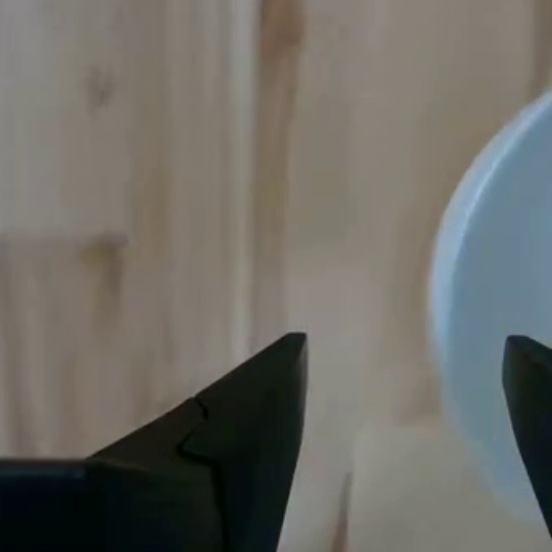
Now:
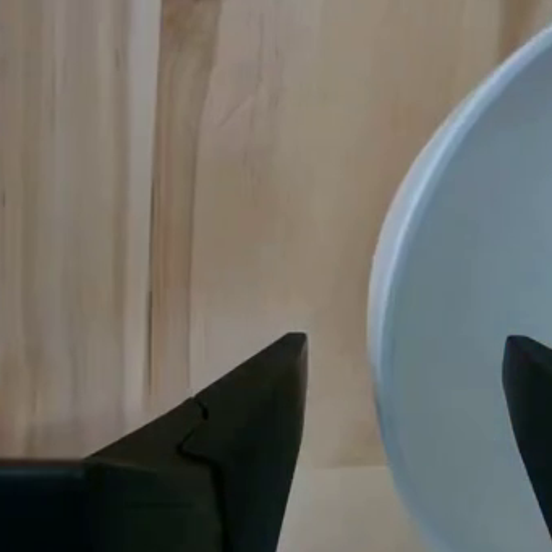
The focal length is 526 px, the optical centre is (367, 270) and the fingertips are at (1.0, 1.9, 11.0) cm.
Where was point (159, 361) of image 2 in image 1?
[260, 334]
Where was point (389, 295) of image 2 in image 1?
[447, 288]
